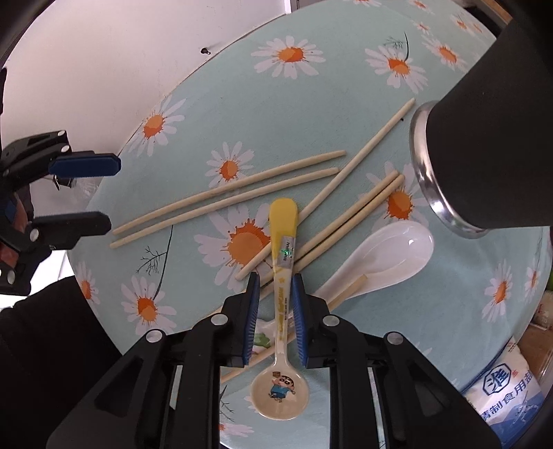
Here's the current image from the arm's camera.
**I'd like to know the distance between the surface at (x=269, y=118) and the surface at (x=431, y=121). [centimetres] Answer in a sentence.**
A straight line from the surface at (x=269, y=118) to the surface at (x=431, y=121) would be 11.7 cm long.

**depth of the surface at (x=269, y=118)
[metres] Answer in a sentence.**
From the viewpoint of this photo, the surface at (x=269, y=118) is 0.134 m away.

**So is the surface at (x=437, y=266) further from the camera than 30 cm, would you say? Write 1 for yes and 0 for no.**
0

